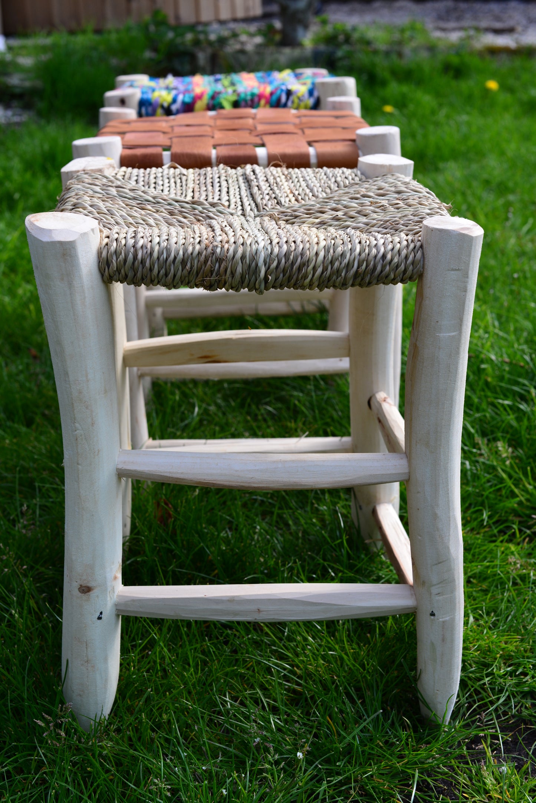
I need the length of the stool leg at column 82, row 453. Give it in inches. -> 16.9 in
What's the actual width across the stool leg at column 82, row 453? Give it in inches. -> 1.8 in
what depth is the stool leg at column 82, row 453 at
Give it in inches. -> 37.0 in
